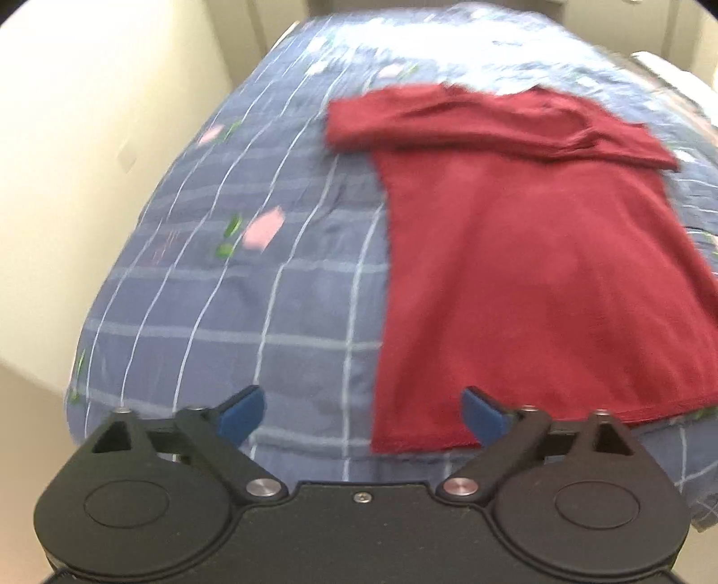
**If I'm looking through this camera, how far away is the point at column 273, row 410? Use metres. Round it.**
0.23 metres

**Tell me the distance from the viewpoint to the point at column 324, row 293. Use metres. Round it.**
0.28 metres

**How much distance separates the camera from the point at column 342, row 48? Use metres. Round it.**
0.64 metres

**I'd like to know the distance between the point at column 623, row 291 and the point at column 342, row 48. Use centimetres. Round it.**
79 centimetres

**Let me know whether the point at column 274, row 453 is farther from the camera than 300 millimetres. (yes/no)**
no

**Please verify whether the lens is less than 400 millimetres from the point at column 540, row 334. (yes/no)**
yes

